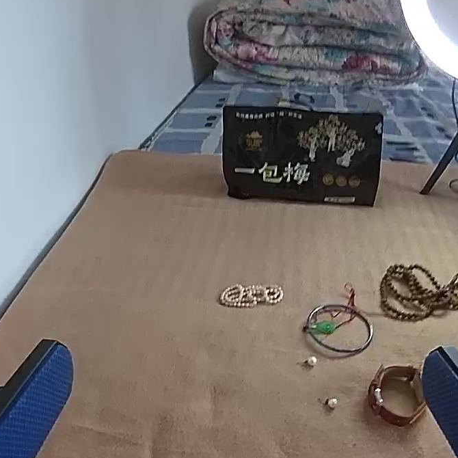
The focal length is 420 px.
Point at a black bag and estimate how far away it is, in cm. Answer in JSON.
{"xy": [301, 163], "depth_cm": 62.0}
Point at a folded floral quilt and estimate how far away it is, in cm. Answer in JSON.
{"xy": [309, 35], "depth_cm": 120.5}
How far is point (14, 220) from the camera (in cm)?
48.7
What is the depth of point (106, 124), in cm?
73.6
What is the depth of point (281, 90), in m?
1.218
